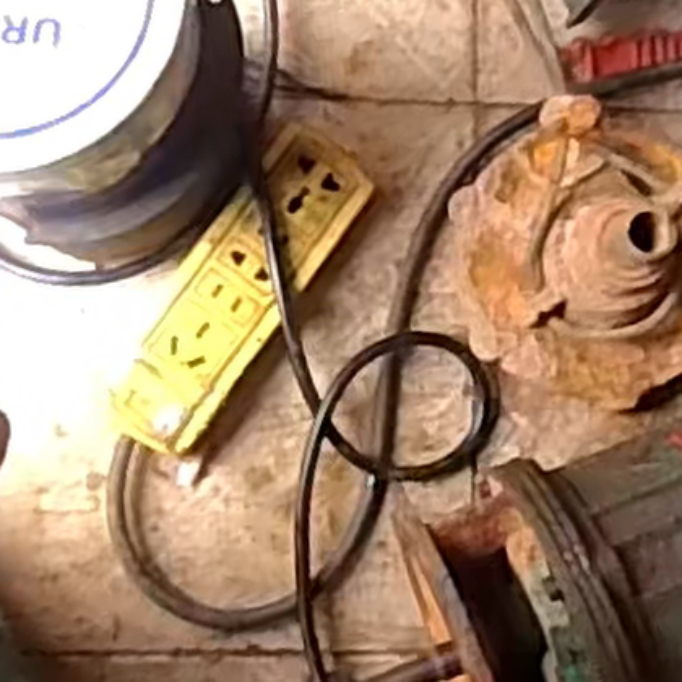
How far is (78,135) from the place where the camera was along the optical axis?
407 millimetres

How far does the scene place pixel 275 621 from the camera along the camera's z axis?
677 mm

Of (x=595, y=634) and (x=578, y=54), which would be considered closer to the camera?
(x=595, y=634)

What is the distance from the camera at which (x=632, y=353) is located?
0.66 meters

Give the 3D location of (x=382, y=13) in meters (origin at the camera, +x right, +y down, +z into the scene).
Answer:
(0.024, -0.188, 0.694)

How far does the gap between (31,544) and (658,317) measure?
13.91 inches

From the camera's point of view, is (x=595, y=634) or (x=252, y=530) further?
(x=252, y=530)

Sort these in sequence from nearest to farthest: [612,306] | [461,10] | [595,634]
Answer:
1. [595,634]
2. [612,306]
3. [461,10]

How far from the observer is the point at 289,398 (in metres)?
0.68

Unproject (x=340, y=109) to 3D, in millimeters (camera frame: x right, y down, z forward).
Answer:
(-1, -132, 691)

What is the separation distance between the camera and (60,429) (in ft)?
2.23

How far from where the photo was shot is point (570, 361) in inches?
25.98

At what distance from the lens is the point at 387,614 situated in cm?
68.1

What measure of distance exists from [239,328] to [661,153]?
25.0 cm

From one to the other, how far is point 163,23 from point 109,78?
0.03m

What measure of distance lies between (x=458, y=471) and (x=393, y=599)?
0.08 metres

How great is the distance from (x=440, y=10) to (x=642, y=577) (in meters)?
0.34

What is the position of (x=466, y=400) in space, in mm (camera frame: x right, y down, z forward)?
(70, 32, 683)

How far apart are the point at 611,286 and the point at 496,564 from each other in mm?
146

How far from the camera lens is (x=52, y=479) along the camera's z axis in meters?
0.67

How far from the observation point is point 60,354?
2.228 ft

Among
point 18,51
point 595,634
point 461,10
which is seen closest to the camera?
point 18,51
